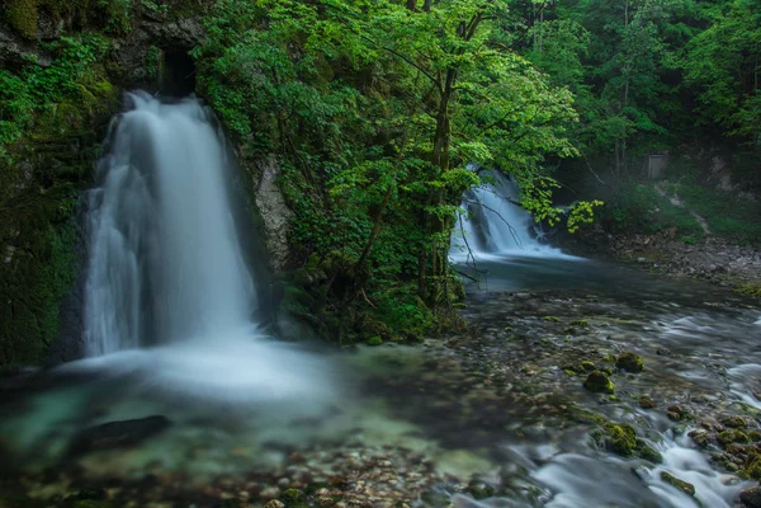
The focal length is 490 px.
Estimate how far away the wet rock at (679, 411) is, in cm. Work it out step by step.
Opposite edges: (666, 414), (690, 413)
Actual size ≈ 27.1 cm
Size in the image = √((690 - 666)² + (414 - 413)²) = 24 px
Distance = focal length · actual size / size in the image = 490 · 27.1 / 24 = 553.3 cm
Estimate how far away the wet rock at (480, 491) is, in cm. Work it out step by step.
Opposite edges: (466, 490), (494, 490)
Actual size ≈ 23.2 cm
Size in the image = 494 - 466 = 28 px
Distance = focal length · actual size / size in the image = 490 · 23.2 / 28 = 406.0 cm
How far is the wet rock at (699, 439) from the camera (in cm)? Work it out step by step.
Opposite edges: (693, 429), (706, 447)
Actual size ≈ 23.3 cm
Size in the image = √((706 - 693)² + (447 - 429)²) = 22 px
Distance = focal length · actual size / size in the image = 490 · 23.3 / 22 = 519.0 cm
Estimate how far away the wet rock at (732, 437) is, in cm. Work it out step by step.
Opposite edges: (715, 437), (748, 435)
Actual size ≈ 33.1 cm
Size in the image = √((748 - 715)² + (437 - 435)²) = 33 px
Distance = focal length · actual size / size in the image = 490 · 33.1 / 33 = 491.5 cm
